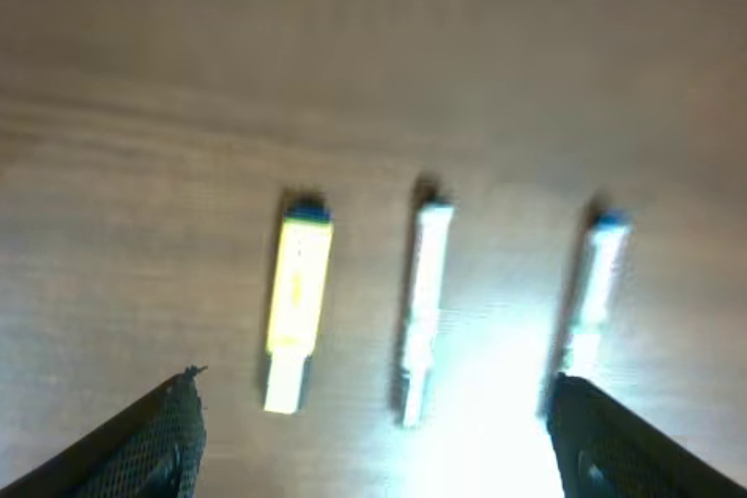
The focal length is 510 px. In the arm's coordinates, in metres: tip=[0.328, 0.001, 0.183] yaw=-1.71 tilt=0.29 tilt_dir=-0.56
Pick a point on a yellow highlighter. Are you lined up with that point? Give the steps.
Yellow highlighter: pixel (306, 235)
Where the gripper would land: (339, 220)
Error right in the image ≈ -0.017 m
Error up in the image ≈ -0.005 m
Image right, in the arm's axes = (cos(yaw), sin(yaw)) = (cos(-1.71), sin(-1.71)) = (-0.139, -0.990)
Image up, in the arm's axes = (-sin(yaw), cos(yaw)) = (0.990, -0.139)
Move = error right × image right + error up × image up = -0.017 × (-0.139, -0.990) + (-0.005) × (0.990, -0.139) = (-0.003, 0.018) m
New position = tip + move = (0.328, 0.001) + (-0.003, 0.018) = (0.325, 0.019) m
Length of the move = √((-0.003)² + 0.018²) = 0.018 m
Lined up (within 0.02 m)? 0.018 < 0.02, so yes
